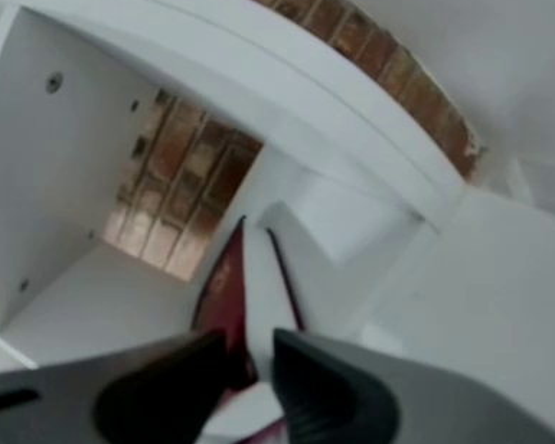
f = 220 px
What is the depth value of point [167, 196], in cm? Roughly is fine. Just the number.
36
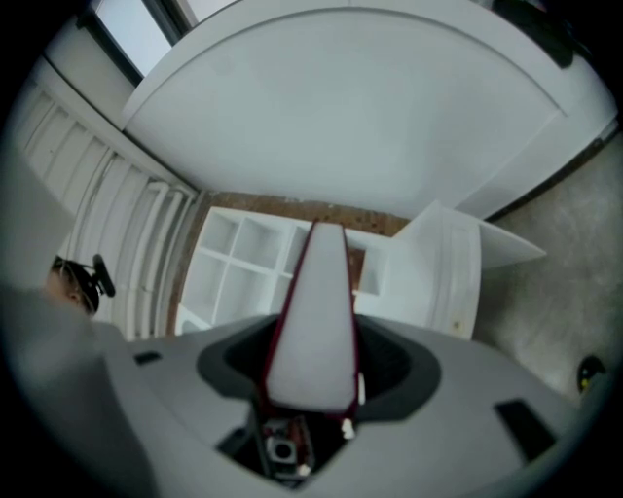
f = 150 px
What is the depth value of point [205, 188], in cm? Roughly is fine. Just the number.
132
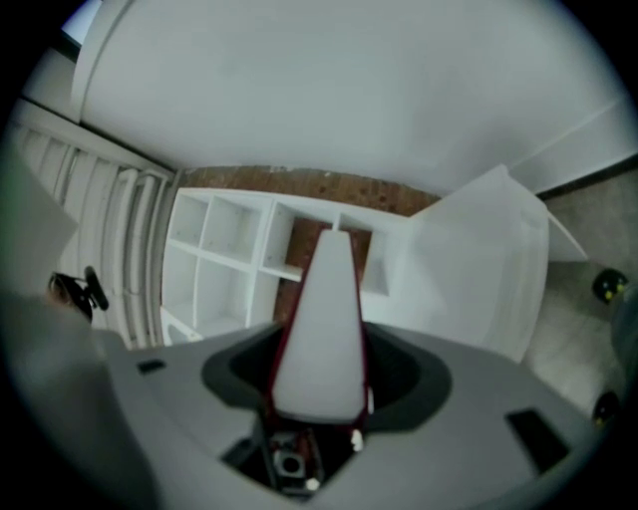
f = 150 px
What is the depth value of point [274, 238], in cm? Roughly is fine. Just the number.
58
